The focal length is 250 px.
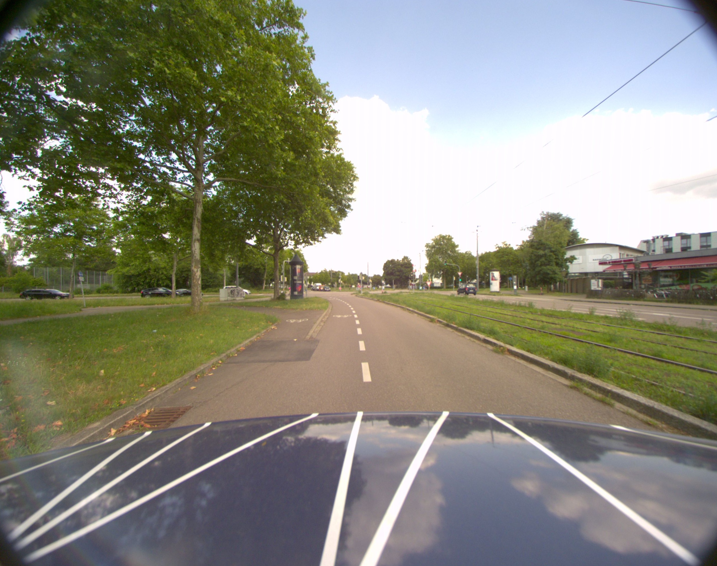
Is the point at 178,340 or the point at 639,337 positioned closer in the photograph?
the point at 178,340

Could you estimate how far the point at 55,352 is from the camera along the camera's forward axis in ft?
18.4

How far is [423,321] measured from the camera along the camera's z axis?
10615mm

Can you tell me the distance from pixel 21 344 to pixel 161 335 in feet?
10.7

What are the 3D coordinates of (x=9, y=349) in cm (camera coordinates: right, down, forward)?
(-813, 155, 595)

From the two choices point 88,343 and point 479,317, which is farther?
point 479,317

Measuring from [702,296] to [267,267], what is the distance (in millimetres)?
61701

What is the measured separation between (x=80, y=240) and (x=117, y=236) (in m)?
6.99

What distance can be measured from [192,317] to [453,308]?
1449 centimetres

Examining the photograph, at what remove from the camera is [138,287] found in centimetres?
4957

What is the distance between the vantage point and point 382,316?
12726 mm

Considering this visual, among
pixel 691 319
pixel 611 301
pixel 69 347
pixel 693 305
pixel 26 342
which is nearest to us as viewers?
pixel 69 347

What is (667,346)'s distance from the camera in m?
6.32

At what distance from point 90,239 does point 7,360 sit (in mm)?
35890

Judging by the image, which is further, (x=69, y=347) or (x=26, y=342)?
(x=26, y=342)

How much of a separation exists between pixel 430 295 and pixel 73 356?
102 ft

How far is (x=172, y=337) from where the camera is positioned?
7.12 m

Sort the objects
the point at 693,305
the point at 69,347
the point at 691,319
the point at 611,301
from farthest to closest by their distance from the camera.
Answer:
the point at 611,301
the point at 693,305
the point at 691,319
the point at 69,347

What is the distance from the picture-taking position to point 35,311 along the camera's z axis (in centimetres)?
1329

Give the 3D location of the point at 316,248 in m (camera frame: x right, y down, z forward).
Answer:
(-3.39, -2.77, 20.36)

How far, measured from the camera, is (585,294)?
3140 cm

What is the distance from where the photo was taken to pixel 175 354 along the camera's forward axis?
495cm

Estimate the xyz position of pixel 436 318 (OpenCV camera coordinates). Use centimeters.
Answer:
(328, 150, 1058)
